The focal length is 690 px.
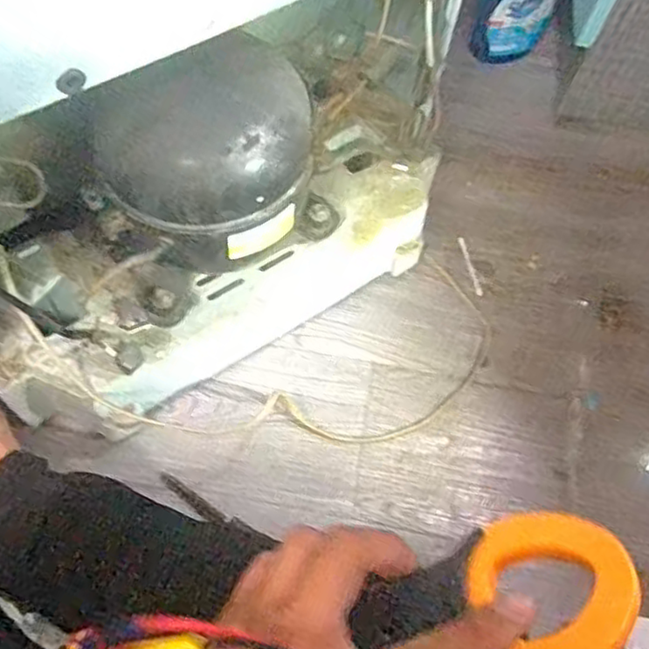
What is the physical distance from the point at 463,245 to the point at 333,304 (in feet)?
0.542

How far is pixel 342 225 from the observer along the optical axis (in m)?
0.652

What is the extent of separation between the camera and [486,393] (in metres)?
0.673

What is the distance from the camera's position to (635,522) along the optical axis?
608 millimetres

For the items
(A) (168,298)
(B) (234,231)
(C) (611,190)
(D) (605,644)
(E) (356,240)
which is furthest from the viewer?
(C) (611,190)

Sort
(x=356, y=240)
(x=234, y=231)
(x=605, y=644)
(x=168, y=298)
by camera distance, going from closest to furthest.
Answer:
1. (x=605, y=644)
2. (x=234, y=231)
3. (x=168, y=298)
4. (x=356, y=240)

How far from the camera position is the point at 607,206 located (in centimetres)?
79.2

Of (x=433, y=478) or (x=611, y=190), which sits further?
(x=611, y=190)

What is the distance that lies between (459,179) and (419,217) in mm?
138

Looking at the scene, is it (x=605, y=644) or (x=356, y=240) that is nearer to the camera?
(x=605, y=644)

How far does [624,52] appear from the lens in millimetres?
762

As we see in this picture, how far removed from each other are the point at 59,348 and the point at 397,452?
0.310 m

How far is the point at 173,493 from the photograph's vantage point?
24.05 inches

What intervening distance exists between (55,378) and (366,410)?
0.915 ft

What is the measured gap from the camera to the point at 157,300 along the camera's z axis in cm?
58.4

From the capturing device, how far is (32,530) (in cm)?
53.3

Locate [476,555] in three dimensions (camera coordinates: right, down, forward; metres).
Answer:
(0.065, 0.099, 0.303)

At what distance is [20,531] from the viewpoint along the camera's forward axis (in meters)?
0.531

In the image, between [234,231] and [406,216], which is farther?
[406,216]

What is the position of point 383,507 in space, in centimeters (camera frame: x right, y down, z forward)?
(5.1, 16.1, 61.5)

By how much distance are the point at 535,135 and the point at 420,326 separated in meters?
0.294

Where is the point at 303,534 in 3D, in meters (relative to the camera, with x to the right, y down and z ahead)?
(-0.010, 0.092, 0.306)

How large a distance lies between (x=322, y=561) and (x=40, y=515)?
13.14 inches
